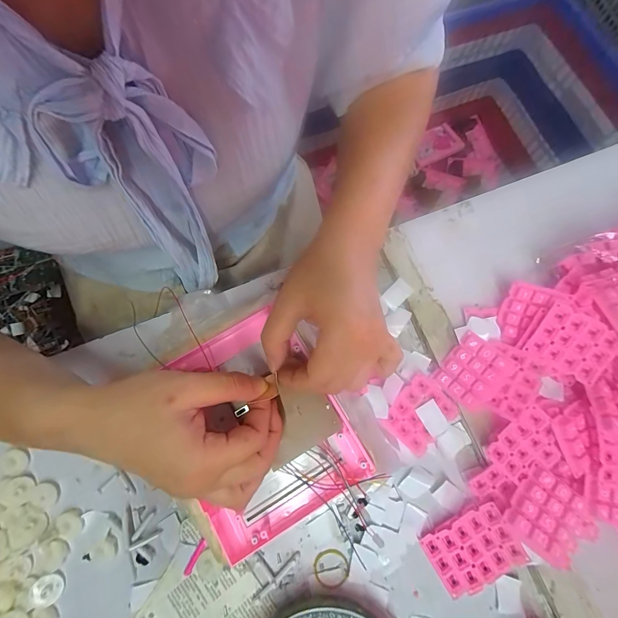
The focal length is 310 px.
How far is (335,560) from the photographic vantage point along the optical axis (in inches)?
10.71

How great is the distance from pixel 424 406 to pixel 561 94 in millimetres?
1057

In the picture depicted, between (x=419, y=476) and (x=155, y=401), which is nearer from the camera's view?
(x=155, y=401)

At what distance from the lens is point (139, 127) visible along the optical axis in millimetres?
175

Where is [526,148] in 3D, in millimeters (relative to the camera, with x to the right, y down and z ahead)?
(691, -509, 990)

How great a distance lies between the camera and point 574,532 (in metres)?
0.25

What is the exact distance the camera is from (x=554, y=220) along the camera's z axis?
0.35 meters

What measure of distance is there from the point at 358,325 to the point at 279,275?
14.7 centimetres

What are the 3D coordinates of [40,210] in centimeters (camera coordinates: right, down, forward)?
(-17.7, -6.5, 20.5)

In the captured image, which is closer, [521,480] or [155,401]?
[155,401]

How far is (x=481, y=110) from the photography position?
1.05 m

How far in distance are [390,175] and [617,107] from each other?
881 mm

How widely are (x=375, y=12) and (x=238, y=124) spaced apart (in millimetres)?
116

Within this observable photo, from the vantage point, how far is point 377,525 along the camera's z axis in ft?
0.90

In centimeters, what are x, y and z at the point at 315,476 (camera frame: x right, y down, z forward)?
(0.5, 13.5, 25.2)

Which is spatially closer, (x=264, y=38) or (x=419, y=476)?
(x=264, y=38)

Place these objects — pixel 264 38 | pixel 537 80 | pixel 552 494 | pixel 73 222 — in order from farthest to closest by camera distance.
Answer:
pixel 537 80 > pixel 552 494 > pixel 73 222 > pixel 264 38

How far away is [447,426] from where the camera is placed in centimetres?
28.8

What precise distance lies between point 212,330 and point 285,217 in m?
0.20

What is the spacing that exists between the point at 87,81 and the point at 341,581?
1.276 ft

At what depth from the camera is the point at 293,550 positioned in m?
0.28

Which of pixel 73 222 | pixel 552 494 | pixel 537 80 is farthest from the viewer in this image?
pixel 537 80

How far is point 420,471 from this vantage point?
287 mm
